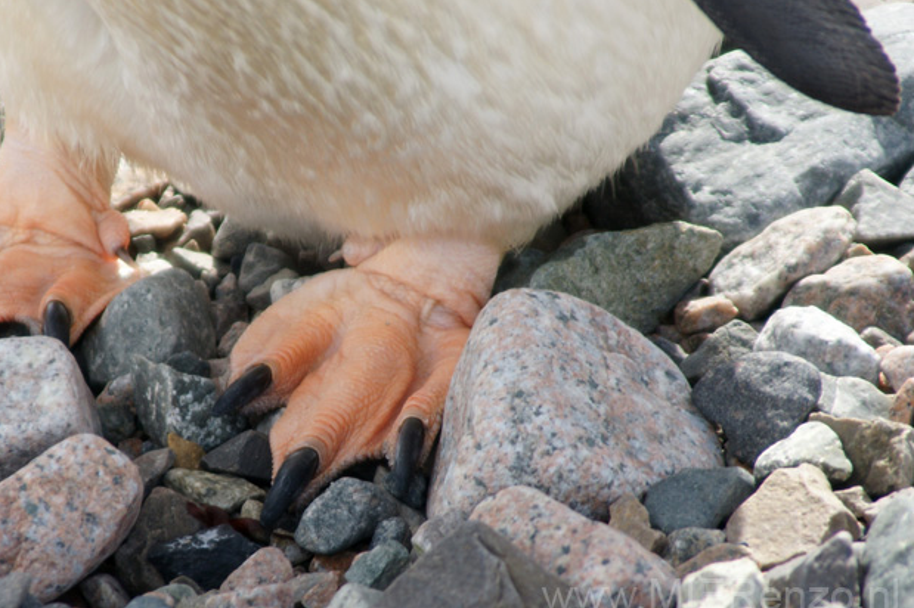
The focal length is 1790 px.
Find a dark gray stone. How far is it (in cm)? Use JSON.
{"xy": [148, 326], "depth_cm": 54.9}
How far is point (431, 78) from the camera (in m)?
0.489
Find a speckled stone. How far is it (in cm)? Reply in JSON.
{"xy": [563, 409], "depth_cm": 45.6}
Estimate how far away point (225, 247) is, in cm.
63.2
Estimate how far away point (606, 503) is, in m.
0.449
